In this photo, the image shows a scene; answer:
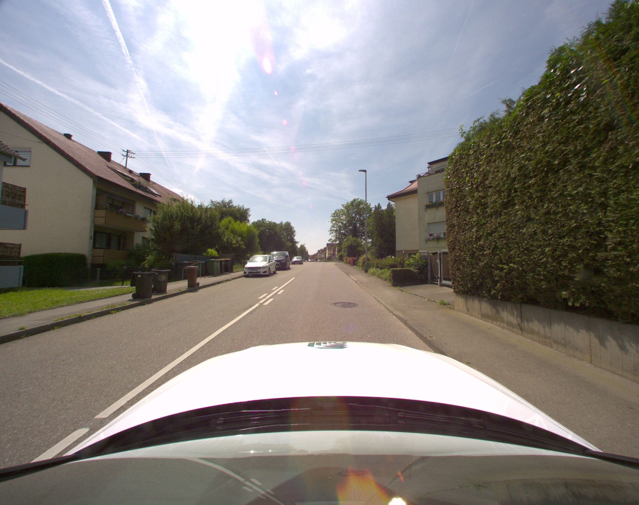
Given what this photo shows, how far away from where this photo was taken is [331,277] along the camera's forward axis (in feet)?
51.0

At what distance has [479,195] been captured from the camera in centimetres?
445

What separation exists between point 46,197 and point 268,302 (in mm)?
19840

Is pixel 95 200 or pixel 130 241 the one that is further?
pixel 130 241

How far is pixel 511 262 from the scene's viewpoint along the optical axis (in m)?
3.82

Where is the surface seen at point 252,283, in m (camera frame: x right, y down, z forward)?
(-3.82, 1.70, 12.67)

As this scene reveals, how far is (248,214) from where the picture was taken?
154ft

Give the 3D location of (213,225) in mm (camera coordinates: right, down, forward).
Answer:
(-8784, -1996, 19009)

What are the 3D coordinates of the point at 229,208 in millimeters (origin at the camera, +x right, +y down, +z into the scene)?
(-17345, -7625, 43928)

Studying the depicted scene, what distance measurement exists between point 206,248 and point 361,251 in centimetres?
2402

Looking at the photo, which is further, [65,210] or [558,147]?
[65,210]

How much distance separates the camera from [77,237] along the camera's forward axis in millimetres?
16011

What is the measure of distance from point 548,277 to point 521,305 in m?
0.76

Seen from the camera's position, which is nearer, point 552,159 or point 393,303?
point 552,159

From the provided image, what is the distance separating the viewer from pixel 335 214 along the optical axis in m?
65.3

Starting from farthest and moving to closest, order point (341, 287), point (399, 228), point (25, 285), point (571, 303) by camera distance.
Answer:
1. point (399, 228)
2. point (25, 285)
3. point (341, 287)
4. point (571, 303)

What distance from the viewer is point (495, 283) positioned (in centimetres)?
426

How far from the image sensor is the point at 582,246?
276cm

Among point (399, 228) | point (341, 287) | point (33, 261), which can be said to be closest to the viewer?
point (341, 287)

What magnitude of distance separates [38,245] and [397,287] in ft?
75.0

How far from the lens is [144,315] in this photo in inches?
236

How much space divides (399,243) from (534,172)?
24.5 m

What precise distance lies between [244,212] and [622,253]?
48.6 metres
